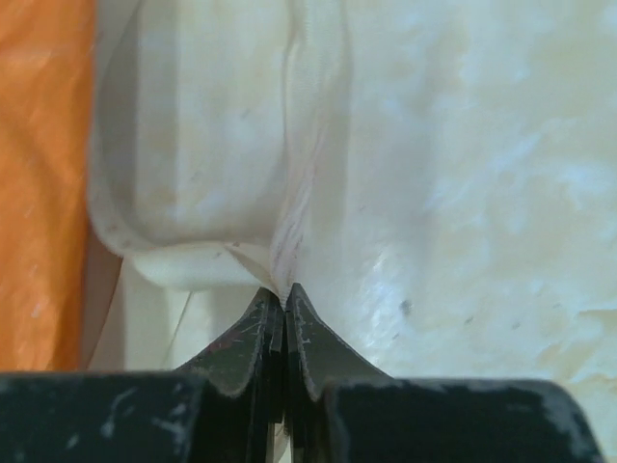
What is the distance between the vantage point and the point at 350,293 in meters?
0.157

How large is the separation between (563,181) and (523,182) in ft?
0.054

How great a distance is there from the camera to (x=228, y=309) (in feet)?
0.500

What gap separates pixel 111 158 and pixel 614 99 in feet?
0.622

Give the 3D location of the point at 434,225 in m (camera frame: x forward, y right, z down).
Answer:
(0.159, 0.047, -0.002)

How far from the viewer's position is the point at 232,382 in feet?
0.220

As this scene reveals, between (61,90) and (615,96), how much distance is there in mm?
193

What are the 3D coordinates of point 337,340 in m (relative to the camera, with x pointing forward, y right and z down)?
(0.093, 0.006, 0.024)

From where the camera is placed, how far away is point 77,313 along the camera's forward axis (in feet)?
0.386

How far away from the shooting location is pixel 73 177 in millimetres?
111

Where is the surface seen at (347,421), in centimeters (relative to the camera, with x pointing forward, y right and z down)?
(3.1, 0.3, 1.4)

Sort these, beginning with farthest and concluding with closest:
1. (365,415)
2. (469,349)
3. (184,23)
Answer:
(469,349) → (184,23) → (365,415)

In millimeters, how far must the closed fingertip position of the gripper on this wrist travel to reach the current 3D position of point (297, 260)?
13

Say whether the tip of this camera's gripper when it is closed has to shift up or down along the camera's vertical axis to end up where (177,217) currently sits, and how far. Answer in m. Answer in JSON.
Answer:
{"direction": "up", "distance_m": 0.026}

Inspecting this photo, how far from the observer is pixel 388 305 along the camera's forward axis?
15.9 cm

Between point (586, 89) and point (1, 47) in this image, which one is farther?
point (586, 89)

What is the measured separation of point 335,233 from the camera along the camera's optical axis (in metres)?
0.155

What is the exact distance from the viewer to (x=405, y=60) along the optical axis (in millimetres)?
153

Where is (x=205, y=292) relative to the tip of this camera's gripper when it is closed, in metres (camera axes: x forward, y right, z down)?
(0.002, -0.028, 0.001)

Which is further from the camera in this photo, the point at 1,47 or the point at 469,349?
the point at 469,349

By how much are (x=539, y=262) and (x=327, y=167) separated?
0.299ft

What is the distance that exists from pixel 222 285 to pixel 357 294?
0.165 ft

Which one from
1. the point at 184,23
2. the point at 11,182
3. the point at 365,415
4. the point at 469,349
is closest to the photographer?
the point at 365,415

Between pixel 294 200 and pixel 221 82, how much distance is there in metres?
0.049

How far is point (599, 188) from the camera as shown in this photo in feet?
0.540

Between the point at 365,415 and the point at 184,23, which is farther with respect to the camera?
the point at 184,23

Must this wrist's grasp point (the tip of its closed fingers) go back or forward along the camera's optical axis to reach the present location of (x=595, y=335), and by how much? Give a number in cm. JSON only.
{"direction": "forward", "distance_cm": 2.0}
